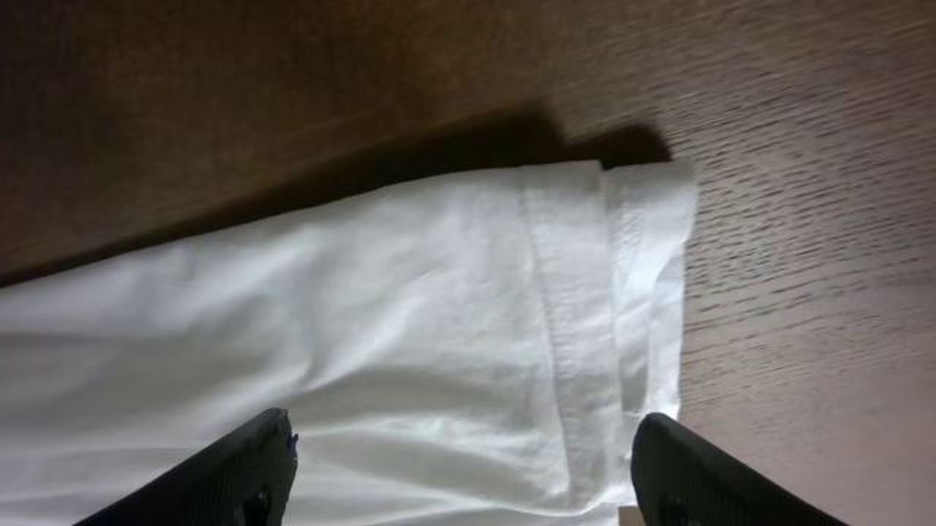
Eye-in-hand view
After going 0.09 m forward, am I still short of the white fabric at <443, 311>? No.
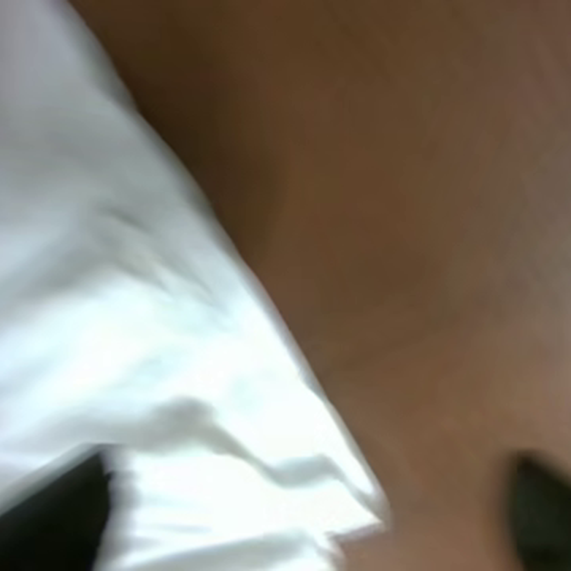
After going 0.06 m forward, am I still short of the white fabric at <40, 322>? Yes.
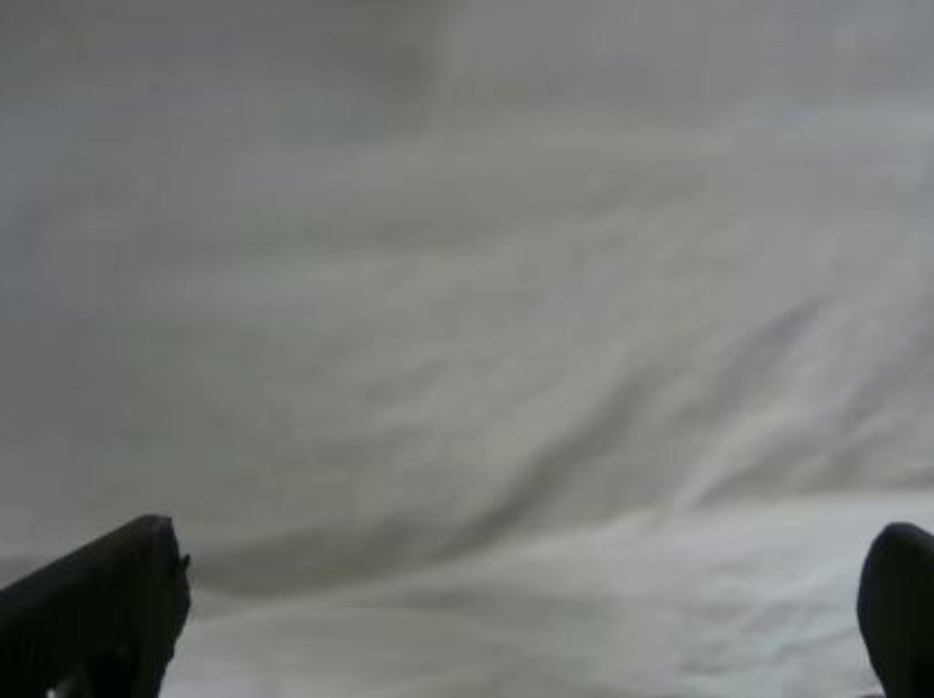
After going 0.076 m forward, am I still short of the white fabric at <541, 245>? Yes.
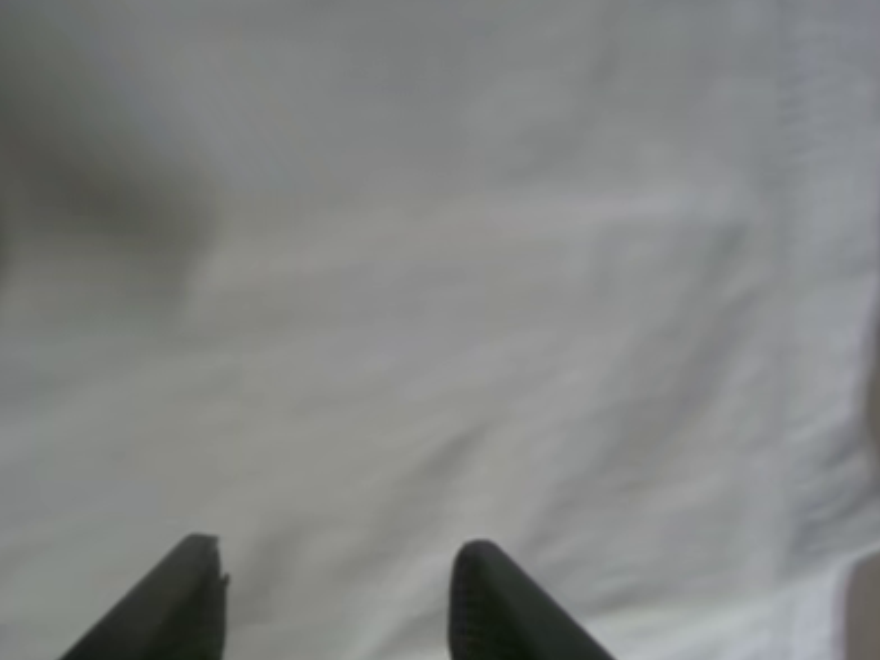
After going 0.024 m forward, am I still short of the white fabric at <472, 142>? Yes.
